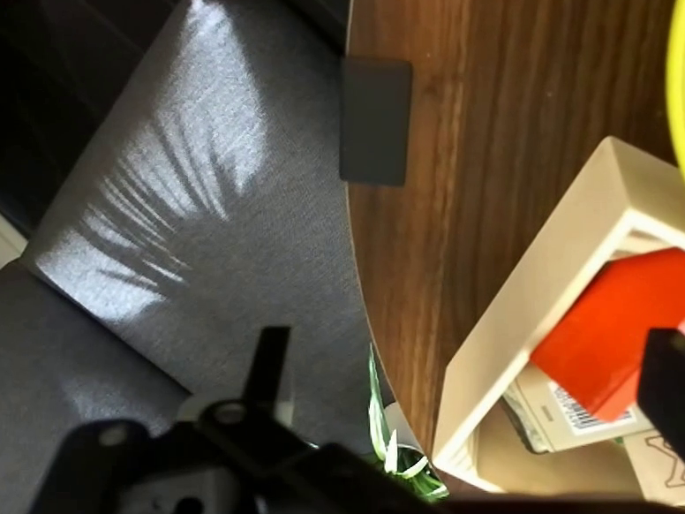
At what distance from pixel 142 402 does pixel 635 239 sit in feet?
3.898

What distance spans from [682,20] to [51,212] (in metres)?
1.233

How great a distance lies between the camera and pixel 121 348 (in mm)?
1286

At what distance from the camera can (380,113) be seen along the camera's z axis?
0.836 feet

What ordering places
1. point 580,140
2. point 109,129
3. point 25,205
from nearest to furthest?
1. point 580,140
2. point 109,129
3. point 25,205

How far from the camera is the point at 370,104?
9.99 inches

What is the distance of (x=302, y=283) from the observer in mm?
1095

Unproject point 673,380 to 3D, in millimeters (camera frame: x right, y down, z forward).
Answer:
(73, 27, 143)

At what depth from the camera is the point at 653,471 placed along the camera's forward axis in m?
0.242

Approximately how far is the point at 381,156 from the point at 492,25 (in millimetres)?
64

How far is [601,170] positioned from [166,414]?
3.842 feet

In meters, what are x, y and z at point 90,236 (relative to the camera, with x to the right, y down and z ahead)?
(-0.456, -0.037, 1.176)

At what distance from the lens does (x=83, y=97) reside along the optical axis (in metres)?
1.503

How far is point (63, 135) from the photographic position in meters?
1.566

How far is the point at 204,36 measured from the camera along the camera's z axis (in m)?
0.964

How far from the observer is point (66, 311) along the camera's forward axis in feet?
4.145

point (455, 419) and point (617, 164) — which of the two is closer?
point (617, 164)

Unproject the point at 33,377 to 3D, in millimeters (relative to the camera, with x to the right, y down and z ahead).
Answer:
(-558, 218, 1165)

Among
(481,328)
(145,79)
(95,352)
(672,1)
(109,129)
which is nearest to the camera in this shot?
(672,1)

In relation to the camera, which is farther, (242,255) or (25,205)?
(25,205)

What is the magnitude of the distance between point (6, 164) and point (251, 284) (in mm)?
915

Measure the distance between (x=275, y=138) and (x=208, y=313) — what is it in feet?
1.216
